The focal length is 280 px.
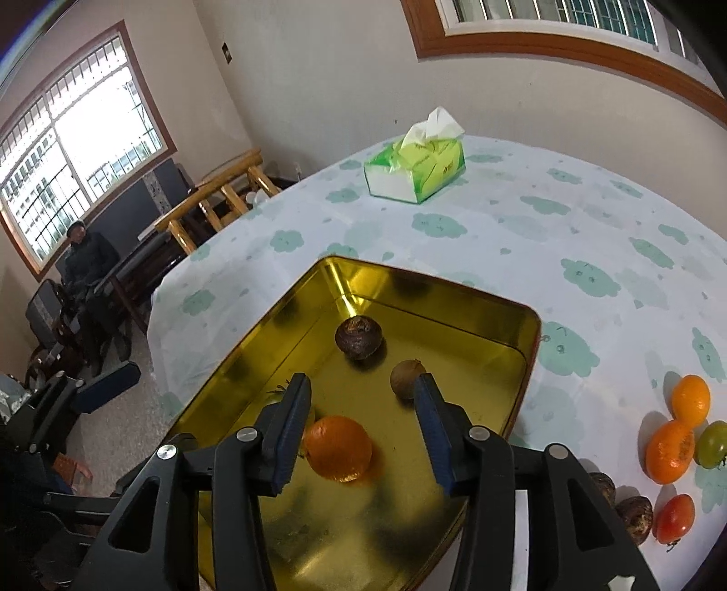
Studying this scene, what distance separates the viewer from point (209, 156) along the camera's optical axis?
2.041 m

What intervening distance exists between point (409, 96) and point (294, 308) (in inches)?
37.50

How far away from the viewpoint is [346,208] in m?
0.387

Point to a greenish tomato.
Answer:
[714,443]

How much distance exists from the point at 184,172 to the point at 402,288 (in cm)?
268.3

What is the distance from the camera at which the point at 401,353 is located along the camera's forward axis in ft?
0.671

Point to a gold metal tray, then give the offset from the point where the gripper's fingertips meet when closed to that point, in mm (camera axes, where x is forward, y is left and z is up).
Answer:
(481, 313), offset (43, -77, 33)

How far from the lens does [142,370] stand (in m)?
1.249

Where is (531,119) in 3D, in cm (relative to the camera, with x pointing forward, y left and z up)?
(51.4, -45.0, 50.3)

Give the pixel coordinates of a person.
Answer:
[85,255]

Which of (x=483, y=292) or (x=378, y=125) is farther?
(x=378, y=125)

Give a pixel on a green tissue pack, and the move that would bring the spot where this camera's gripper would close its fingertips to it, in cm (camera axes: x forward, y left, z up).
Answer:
[415, 170], offset (18.6, -6.6, 21.0)

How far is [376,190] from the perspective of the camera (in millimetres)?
379

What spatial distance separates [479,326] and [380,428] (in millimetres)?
96

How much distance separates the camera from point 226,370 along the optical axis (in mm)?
180

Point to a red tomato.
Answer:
(675,518)

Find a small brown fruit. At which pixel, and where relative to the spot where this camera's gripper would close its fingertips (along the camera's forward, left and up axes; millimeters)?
[403,379], offset (41, -25, -7)

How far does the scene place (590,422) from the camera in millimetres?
126

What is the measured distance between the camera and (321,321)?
0.245 metres

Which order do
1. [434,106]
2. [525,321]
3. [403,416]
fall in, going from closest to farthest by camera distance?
1. [525,321]
2. [403,416]
3. [434,106]

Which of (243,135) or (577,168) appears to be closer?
(577,168)

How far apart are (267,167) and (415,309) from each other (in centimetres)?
267.5

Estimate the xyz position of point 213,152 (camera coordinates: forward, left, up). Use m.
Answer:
(2.050, 1.386, 1.463)
